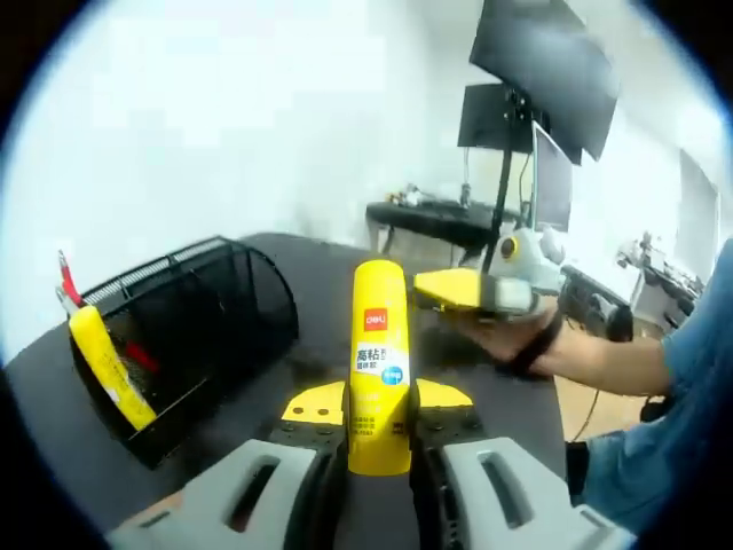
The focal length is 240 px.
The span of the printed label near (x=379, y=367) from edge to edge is 1.7 cm.
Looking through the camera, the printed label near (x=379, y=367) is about 10.8 cm away.
